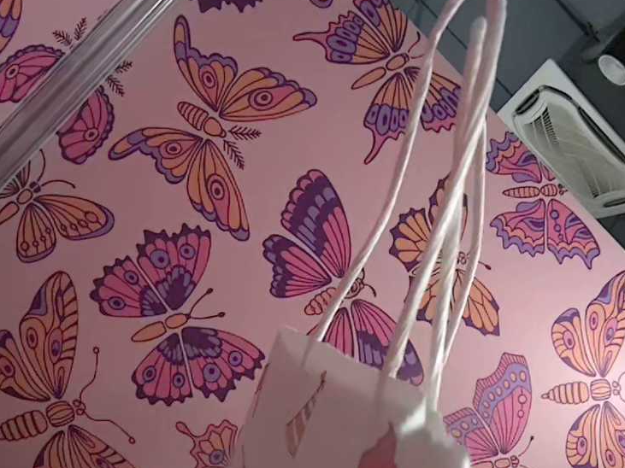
How far off is the point at (90, 242) from whoever took this picture? Tell me briefly. -> Estimated at 823 millimeters.
Is the point at (118, 44) more distant from the camera than 2000 millimeters? True or false? -> false
does the point at (193, 114) exceed 600 millimeters in distance from the camera
True or false? -> true
Let me check the distance from the point at (226, 235) to the point at (13, 97). Answer in a sentence. -> They're about 279 millimeters apart.
What's the camera depth reading for the point at (293, 310)? Answer in a sentence. -> The camera is 803 millimeters from the point at (293, 310).
Camera distance of the point at (226, 235)? Answer in a sentence. -> The depth is 816 millimeters.
If I drew a straight line from the point at (556, 307) to the point at (90, 242), how long would it be? Tell me briefly. -> Just about 637 millimeters.
What depth would a depth sensor at the camera report for the point at (556, 307)? Tell me briefly. -> Estimated at 785 millimeters.
